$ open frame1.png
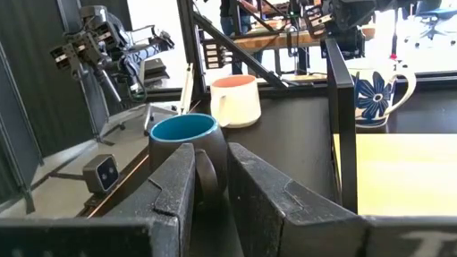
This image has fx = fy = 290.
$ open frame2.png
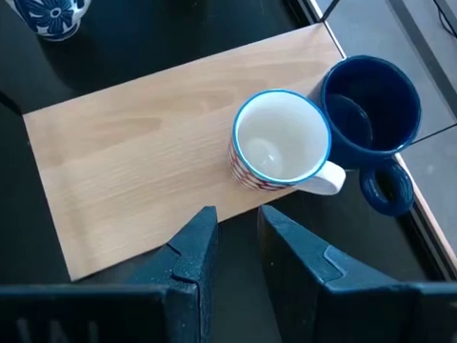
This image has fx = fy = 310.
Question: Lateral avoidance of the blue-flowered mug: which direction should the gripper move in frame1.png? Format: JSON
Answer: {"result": "left"}

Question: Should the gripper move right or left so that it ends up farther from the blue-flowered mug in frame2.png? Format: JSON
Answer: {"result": "right"}

